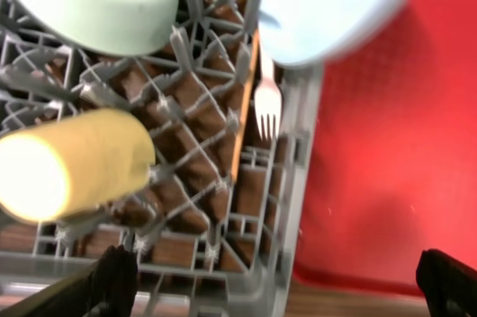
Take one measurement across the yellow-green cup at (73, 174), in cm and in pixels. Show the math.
Physical size ≈ 6.3 cm
Edge pixels: (59, 121), (83, 211)
Apparent size = sqrt((83 - 59)^2 + (211 - 121)^2) = 93 px
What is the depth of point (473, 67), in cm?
36.5
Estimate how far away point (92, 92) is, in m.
0.203
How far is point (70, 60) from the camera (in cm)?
26.7
